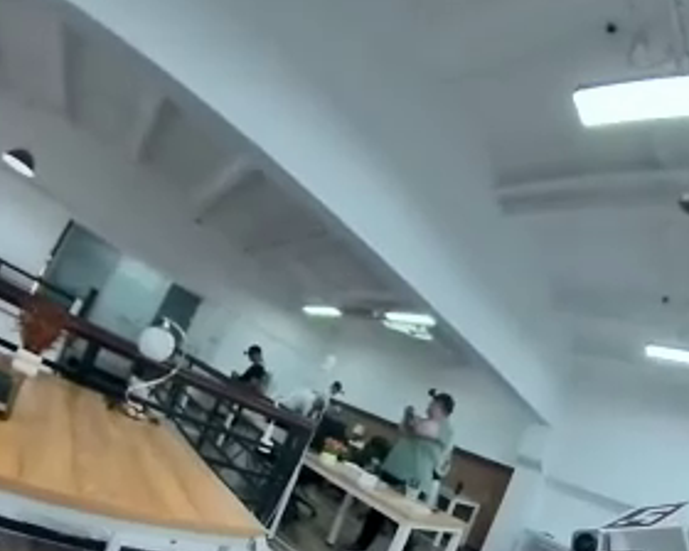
Query: What is the distance between the camera and the spot at pixel (495, 237)?
a) 1.9 meters b) 6.6 meters c) 3.5 meters
Result: c
Query: Work out which of the spot at pixel (385, 229) and the spot at pixel (109, 313) is closer to the camera.
a) the spot at pixel (109, 313) b) the spot at pixel (385, 229)
Result: b
Query: If you stretched a string from the spot at pixel (468, 549) straight to the spot at pixel (495, 237), how long would it be?
a) 4.4 meters b) 2.8 meters
Result: a
Query: Can you tell me whether the spot at pixel (431, 289) or the spot at pixel (360, 512) is closer to the camera?
a) the spot at pixel (431, 289) b) the spot at pixel (360, 512)
Result: a
Query: What is the distance between the camera and the spot at pixel (171, 143)?
a) 62.4 meters b) 28.4 meters c) 5.9 meters d) 12.9 meters
Result: c
